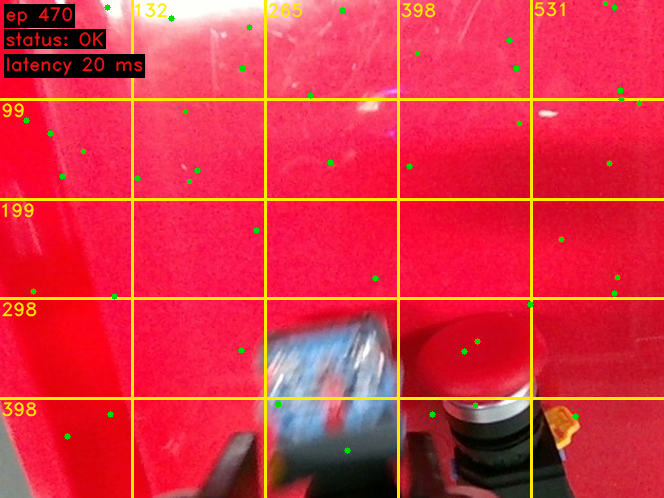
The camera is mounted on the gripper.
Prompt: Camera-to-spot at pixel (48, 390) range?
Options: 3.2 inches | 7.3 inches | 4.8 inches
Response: 7.3 inches

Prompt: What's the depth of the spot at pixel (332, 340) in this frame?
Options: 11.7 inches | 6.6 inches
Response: 6.6 inches

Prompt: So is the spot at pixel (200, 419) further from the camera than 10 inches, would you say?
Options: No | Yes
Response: No

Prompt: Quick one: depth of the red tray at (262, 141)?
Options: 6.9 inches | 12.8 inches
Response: 6.9 inches

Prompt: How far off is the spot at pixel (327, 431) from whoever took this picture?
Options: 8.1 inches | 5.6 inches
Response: 5.6 inches

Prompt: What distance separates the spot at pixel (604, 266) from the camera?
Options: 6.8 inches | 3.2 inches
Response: 6.8 inches

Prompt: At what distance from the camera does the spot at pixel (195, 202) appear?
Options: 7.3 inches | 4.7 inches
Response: 7.3 inches

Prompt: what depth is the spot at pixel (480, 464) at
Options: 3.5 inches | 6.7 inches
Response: 6.7 inches

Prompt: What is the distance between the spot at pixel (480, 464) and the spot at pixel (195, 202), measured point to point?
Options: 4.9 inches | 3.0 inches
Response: 4.9 inches

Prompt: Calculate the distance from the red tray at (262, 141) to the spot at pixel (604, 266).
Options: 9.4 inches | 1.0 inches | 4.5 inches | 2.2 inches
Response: 4.5 inches

